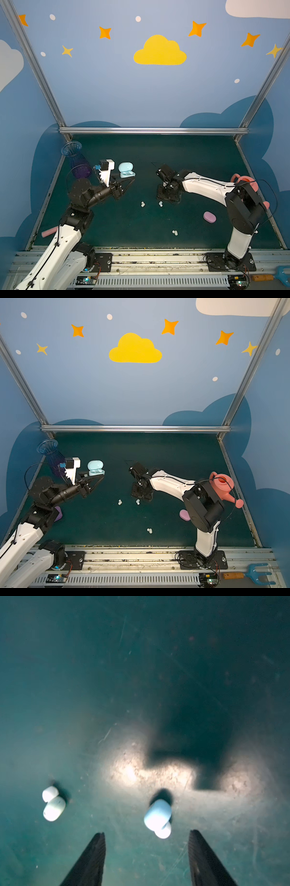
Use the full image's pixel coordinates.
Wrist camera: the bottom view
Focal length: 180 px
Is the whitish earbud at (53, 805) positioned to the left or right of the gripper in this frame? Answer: Left.
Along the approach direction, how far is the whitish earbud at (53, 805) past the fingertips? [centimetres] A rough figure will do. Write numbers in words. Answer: Five centimetres.
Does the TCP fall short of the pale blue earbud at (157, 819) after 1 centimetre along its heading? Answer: Yes.
